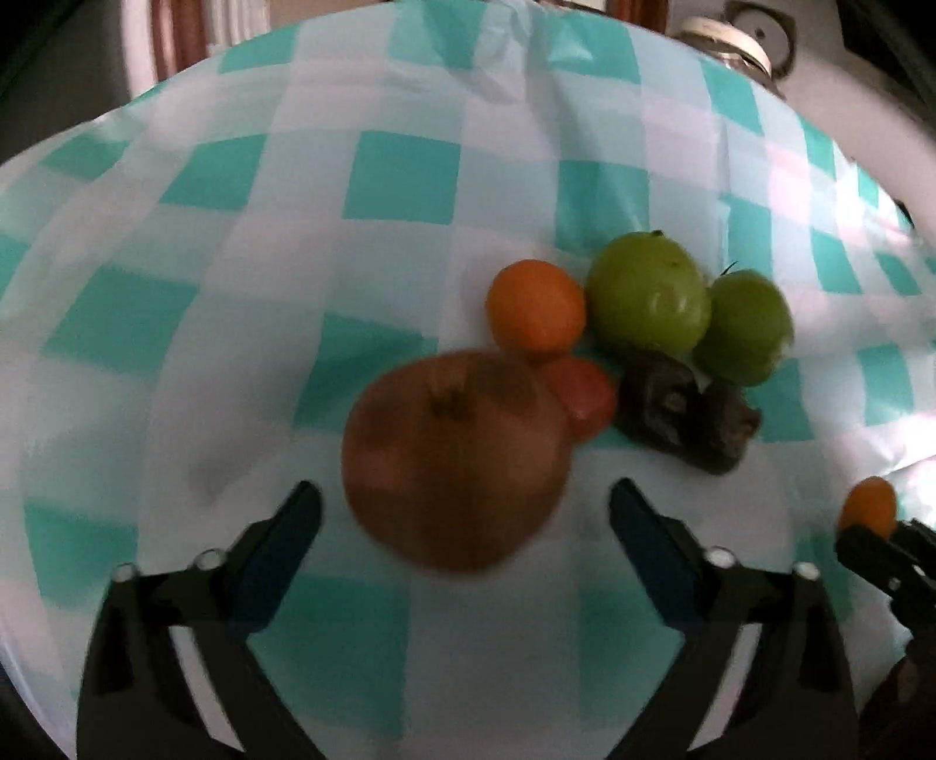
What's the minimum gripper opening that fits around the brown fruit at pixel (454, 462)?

roughly 0.059 metres

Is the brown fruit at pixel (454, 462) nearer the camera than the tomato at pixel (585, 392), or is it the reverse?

Pretty sure it's the brown fruit.

